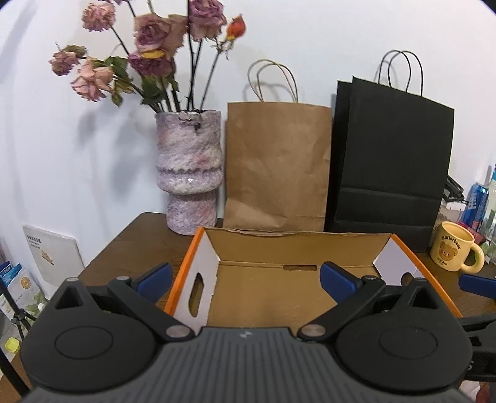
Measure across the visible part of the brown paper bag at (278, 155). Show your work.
Real span ≈ 20.5 cm
Endpoints: (226, 153), (329, 158)
Apparent span = √((329 - 226)² + (158 - 153)²) = 103 px
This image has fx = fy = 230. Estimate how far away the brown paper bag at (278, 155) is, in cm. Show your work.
Distance = focal length × real span / apparent span = 230 × 20.5 / 103 = 45.8 cm
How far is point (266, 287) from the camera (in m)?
0.329
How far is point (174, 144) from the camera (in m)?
0.371
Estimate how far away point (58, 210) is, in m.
0.619
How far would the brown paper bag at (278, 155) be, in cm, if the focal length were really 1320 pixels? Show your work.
Distance = focal length × real span / apparent span = 1320 × 20.5 / 103 = 262.7 cm
